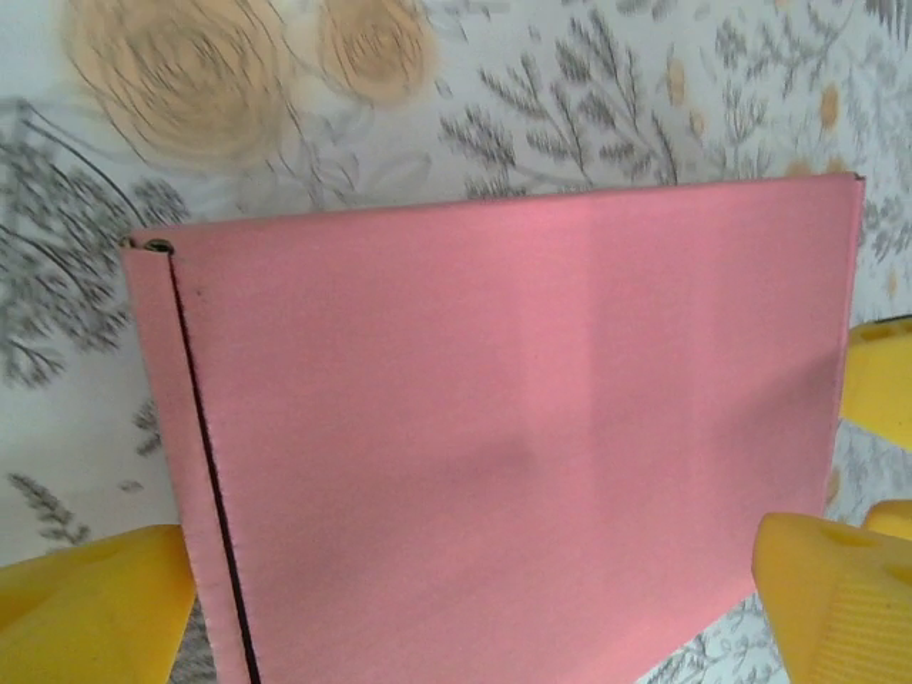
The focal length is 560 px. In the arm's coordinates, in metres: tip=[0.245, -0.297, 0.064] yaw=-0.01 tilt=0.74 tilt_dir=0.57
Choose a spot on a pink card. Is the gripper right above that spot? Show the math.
Pink card: pixel (482, 442)
Where the gripper would land: (432, 524)
Gap right in the picture: about 0.010 m
Gap up in the picture: about 0.014 m
Picture right, in the arm's axes = (cos(yaw), sin(yaw)) = (cos(-0.01), sin(-0.01)) = (1.000, -0.010)
Picture up, in the arm's axes = (-sin(yaw), cos(yaw)) = (0.010, 1.000)
Move = gap right * picture right + gap up * picture up = 0.010 * (1.000, -0.010) + 0.014 * (0.010, 1.000) = (0.010, 0.014) m
Goal = tip + move = (0.245, -0.297) + (0.010, 0.014) = (0.255, -0.283) m
Distance to move = sqrt(0.010^2 + 0.014^2) = 0.017 m
Lined up (within 0.02 m)? 0.017 < 0.02, so yes
